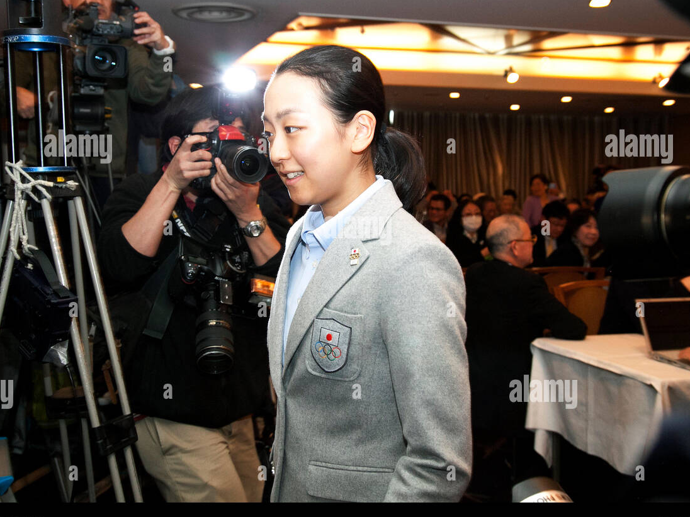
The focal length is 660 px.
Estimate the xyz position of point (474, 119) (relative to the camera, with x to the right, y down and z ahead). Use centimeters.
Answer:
(198, -212, 1012)

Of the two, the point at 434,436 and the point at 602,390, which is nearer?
the point at 434,436

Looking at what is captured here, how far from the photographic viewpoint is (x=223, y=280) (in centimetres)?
138

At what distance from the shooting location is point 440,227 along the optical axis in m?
5.62

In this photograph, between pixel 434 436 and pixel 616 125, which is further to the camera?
pixel 616 125

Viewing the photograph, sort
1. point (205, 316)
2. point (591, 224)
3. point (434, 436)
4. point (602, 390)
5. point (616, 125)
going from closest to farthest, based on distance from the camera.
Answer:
1. point (434, 436)
2. point (205, 316)
3. point (602, 390)
4. point (591, 224)
5. point (616, 125)

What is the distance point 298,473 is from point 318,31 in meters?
6.32

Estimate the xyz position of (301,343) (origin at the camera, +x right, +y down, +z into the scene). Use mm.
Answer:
(-63, 124, 975)

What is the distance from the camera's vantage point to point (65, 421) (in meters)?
1.89

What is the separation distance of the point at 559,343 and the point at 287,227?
1375mm

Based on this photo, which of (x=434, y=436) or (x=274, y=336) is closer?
(x=434, y=436)

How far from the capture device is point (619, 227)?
20.3 inches

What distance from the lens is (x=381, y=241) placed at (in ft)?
3.10

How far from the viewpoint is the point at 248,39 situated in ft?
18.1

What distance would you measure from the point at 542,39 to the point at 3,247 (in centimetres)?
670

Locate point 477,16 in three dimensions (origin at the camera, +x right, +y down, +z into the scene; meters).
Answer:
(0.95, -1.74, 4.75)

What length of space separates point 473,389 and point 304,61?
6.39ft

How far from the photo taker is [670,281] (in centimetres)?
272

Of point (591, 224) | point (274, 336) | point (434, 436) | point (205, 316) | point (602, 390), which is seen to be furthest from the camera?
point (591, 224)

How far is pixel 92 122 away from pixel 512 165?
9314 mm

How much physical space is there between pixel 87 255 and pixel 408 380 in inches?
35.3

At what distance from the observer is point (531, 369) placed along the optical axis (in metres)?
2.67

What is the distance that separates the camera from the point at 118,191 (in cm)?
151
